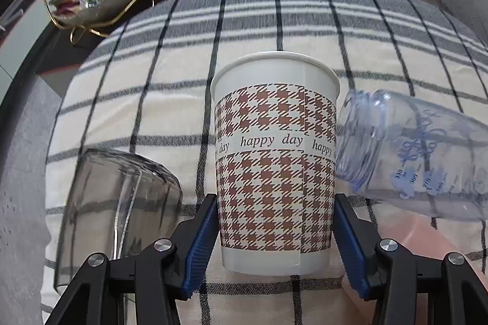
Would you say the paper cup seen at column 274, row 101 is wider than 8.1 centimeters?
no
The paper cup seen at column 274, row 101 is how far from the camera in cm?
9.9 centimeters
